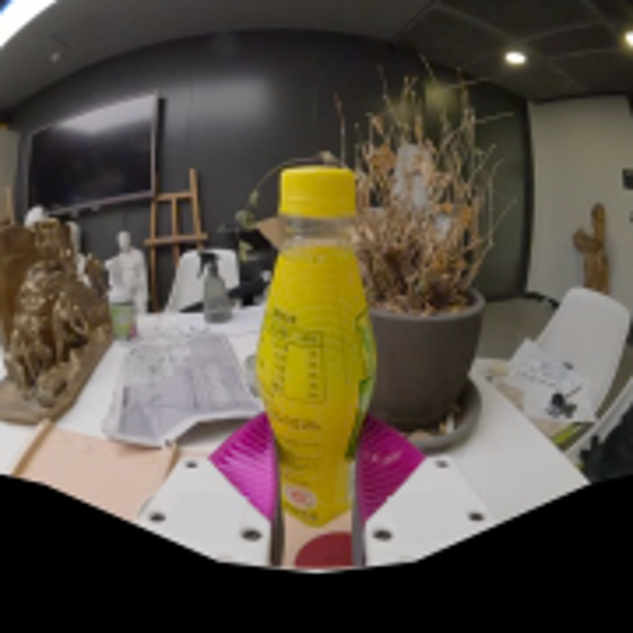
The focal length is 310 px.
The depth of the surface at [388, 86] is 2.08 m.
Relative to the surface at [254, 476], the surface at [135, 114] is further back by 1.61 m.
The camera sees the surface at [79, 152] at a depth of 1.69 m.
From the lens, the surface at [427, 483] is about 0.09 m away.
